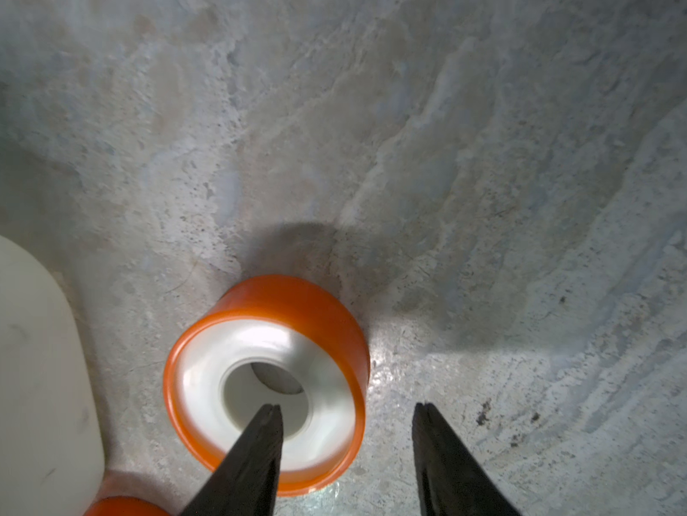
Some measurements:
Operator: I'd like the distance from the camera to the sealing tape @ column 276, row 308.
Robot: 91 mm.
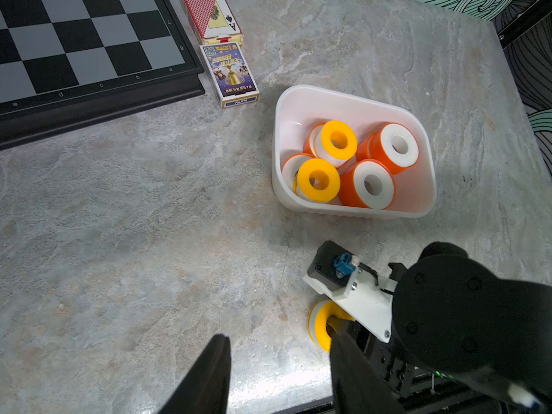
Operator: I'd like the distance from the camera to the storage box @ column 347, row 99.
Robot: 344 mm.
